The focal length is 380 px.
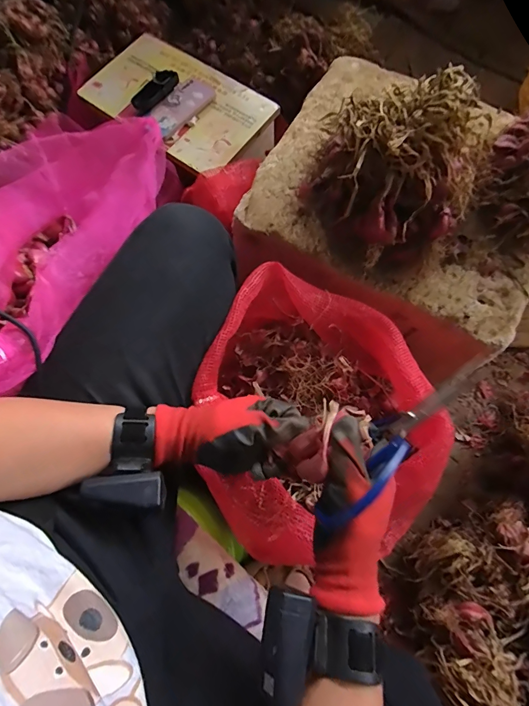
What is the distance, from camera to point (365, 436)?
34.9cm

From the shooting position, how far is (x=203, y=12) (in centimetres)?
99.6

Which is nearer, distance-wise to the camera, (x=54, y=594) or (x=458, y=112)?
(x=54, y=594)

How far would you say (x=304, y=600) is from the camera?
28.6 centimetres

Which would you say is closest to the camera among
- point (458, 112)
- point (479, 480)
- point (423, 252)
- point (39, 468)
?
point (39, 468)

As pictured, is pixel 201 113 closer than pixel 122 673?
No

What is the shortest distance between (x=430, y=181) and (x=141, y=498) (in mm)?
455

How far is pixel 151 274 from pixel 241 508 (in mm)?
341

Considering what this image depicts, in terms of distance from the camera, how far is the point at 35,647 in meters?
0.195

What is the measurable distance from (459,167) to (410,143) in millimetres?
74

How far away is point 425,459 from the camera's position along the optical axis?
0.417 meters

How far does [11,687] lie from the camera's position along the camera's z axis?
7.10 inches

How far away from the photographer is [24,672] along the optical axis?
0.609 feet

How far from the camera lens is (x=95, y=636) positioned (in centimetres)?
25.5

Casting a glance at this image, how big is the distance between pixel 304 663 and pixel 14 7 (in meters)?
1.201

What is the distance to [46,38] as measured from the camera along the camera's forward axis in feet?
2.614

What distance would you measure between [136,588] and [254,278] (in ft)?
1.146

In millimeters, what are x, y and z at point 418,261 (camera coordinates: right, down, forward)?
(206, -124, 506)

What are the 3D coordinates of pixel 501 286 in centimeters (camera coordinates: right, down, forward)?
(33.1, -9.4, 53.0)

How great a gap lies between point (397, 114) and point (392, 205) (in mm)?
100

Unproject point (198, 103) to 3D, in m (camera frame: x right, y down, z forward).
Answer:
(-0.141, -0.529, 0.783)

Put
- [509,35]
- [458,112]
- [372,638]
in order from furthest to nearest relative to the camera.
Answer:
1. [509,35]
2. [458,112]
3. [372,638]

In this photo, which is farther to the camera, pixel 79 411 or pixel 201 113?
pixel 201 113
